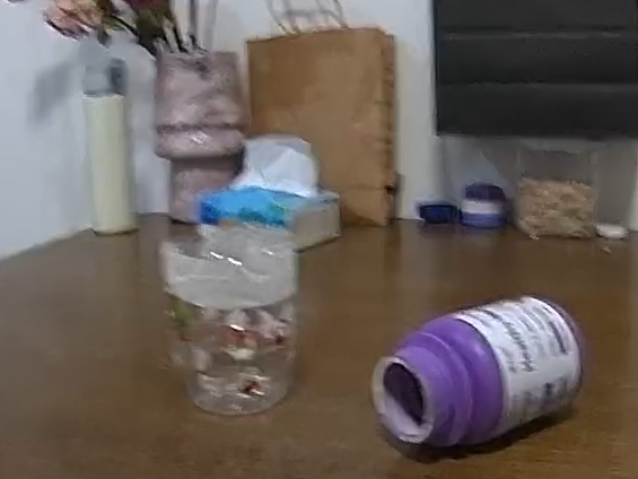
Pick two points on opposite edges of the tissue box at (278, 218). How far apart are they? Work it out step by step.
True size ≈ 16.3 cm
Edge pixels: (199, 213), (340, 222)
Apparent size = √((340 - 199)² + (222 - 213)²) = 141 px
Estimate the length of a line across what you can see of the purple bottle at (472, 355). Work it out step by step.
True size ≈ 6.0 cm
Edge pixels: (460, 311), (496, 435)
Apparent size = √((496 - 460)² + (435 - 311)²) = 129 px
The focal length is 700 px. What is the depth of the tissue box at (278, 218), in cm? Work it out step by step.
Distance from the camera = focal length × true size / apparent size = 700 × 16.3 / 141 = 80.9 cm
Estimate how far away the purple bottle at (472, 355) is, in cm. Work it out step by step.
Distance from the camera = focal length × true size / apparent size = 700 × 6.0 / 129 = 32.6 cm
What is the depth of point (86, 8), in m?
0.813
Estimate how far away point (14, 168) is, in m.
1.150
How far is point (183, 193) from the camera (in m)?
0.938
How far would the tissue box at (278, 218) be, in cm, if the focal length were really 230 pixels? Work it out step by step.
Distance from the camera = focal length × true size / apparent size = 230 × 16.3 / 141 = 26.6 cm
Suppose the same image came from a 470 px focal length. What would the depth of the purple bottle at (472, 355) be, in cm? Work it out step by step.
Distance from the camera = focal length × true size / apparent size = 470 × 6.0 / 129 = 21.9 cm
